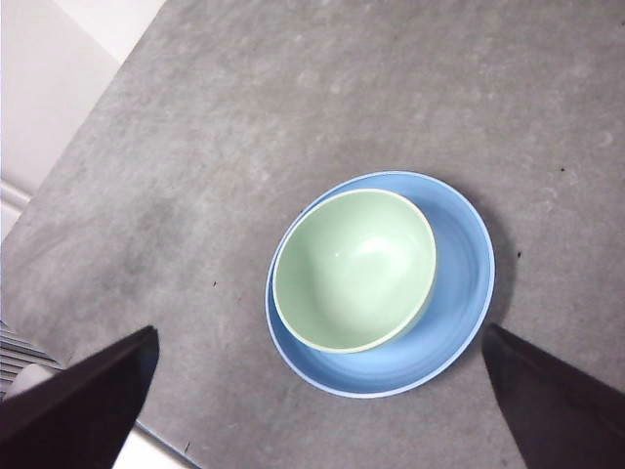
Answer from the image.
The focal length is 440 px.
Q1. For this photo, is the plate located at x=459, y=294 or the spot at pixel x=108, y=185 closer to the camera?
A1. the plate located at x=459, y=294

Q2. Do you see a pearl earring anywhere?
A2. no

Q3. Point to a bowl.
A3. x=354, y=271

